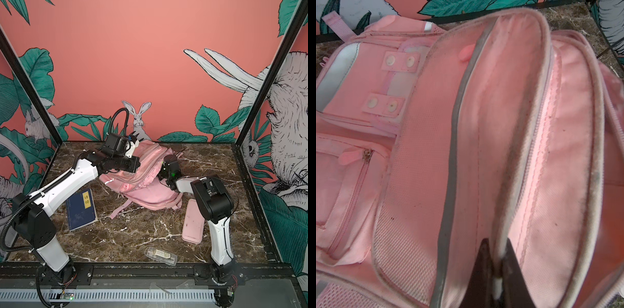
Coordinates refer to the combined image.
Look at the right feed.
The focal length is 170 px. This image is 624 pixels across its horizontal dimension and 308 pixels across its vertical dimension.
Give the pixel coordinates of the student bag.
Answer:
(419, 160)

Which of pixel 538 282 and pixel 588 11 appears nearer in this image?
pixel 538 282

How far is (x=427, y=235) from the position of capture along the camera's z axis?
144mm

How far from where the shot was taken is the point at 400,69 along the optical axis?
0.275 m

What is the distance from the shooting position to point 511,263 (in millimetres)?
72

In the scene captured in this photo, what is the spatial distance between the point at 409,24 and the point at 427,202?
1.014 feet

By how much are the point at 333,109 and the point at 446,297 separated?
28.1cm

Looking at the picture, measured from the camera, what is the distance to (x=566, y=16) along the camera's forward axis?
0.448m

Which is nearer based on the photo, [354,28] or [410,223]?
[410,223]

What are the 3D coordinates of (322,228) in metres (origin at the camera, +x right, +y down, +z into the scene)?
(-0.154, 0.074, 0.213)

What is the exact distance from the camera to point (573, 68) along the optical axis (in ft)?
0.339

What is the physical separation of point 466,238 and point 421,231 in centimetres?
4.7

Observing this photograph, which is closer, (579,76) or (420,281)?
(579,76)

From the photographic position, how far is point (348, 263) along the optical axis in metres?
0.195

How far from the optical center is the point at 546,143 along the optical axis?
3.95 inches

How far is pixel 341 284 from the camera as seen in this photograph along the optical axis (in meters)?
0.193

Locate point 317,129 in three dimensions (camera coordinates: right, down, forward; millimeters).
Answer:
(-209, -32, 276)
